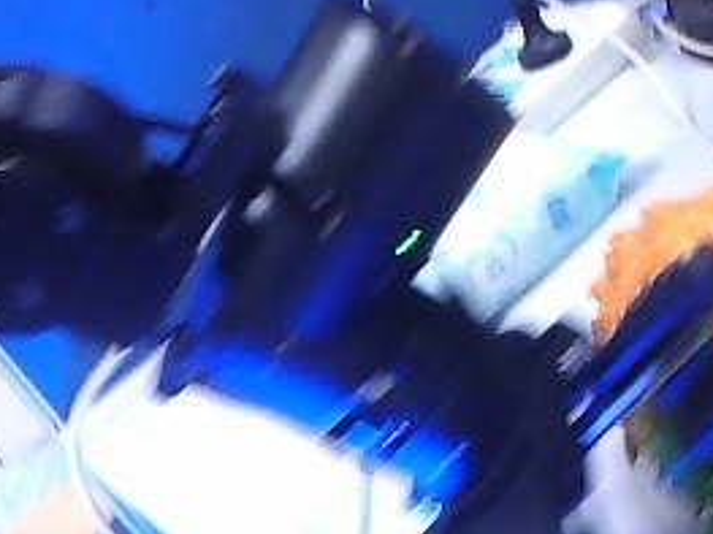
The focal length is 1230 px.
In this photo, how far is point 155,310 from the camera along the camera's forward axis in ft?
1.052

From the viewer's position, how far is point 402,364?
33.5 cm

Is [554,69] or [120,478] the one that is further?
[554,69]

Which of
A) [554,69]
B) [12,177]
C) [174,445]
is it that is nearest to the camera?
[12,177]

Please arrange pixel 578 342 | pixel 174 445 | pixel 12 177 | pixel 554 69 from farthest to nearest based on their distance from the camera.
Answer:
pixel 554 69, pixel 174 445, pixel 578 342, pixel 12 177

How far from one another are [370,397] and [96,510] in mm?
488

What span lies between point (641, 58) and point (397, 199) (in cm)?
57.4

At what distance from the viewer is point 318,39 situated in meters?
0.312

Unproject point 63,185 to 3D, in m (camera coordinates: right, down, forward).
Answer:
(-0.070, -0.020, 0.302)

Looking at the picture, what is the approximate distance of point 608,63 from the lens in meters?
0.829

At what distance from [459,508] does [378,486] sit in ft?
0.796

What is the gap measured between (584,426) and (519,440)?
0.070ft

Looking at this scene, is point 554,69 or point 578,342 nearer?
point 578,342

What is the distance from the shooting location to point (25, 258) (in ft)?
1.008

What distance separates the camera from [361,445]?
0.347 metres

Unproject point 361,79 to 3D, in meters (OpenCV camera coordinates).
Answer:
(0.001, -0.046, 0.302)

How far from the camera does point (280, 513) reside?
613 millimetres

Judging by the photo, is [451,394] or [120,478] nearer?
[451,394]

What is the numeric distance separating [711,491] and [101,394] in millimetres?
498

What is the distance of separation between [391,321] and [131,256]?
7.1cm

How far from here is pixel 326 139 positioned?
30.4 centimetres

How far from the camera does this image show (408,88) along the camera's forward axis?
0.300 meters

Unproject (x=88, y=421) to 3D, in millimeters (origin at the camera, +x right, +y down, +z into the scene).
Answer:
(-169, 98, 791)
